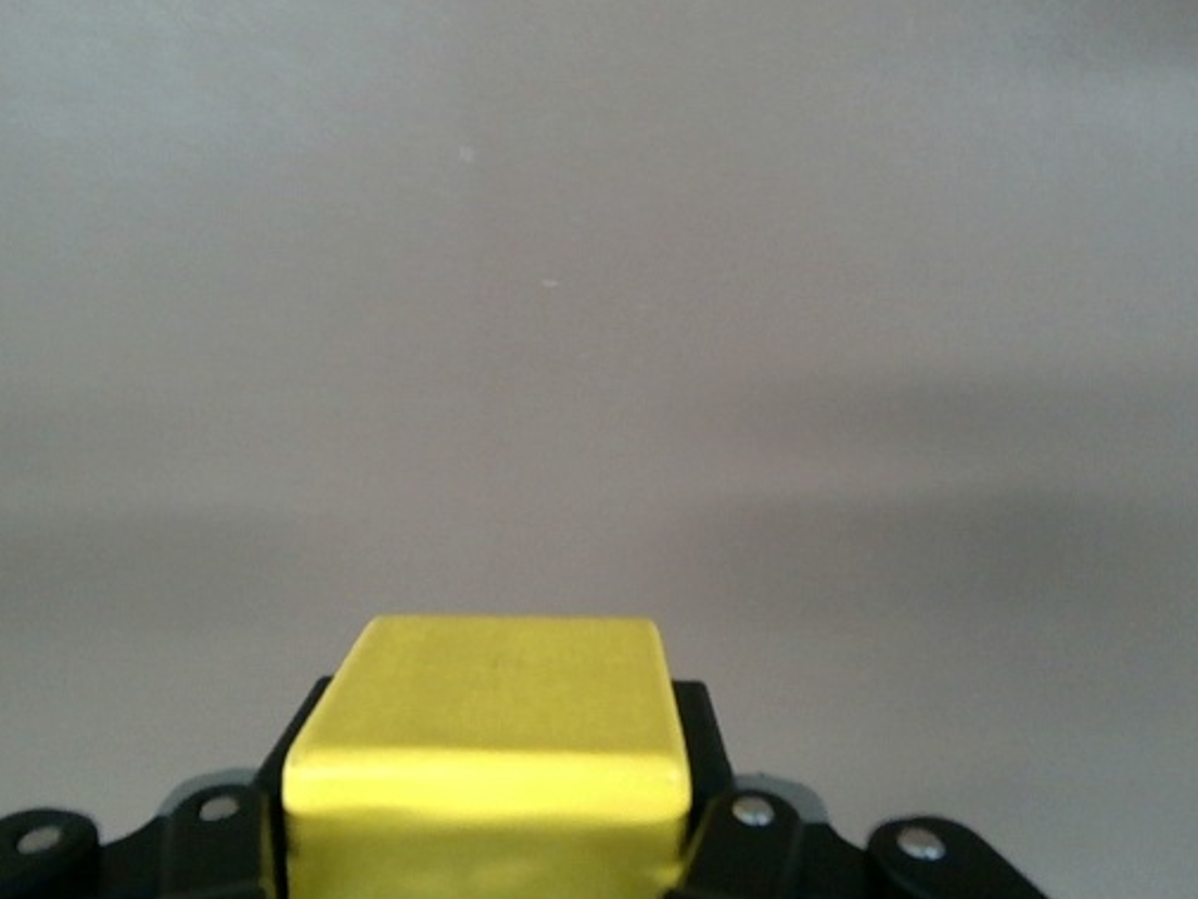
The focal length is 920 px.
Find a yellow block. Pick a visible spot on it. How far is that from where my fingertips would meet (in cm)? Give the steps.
Where the fingertips would meet: at (517, 731), depth ≈ 16.4 cm
Yellow block: at (485, 779), depth ≈ 12.1 cm
Ahead = object depth - fingertip depth = 12.1 - 16.4 = -4.3 cm
Right of the fingertips ≈ -0.1 cm
Down from the fingertips ≈ -0.9 cm
Total distance = √(ahead² + right² + down²) = √((-4.3)² + (-0.1)² + (-0.9)²) = 4.4 cm
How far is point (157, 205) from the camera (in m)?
0.42
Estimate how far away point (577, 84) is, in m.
0.40
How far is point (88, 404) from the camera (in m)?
0.44
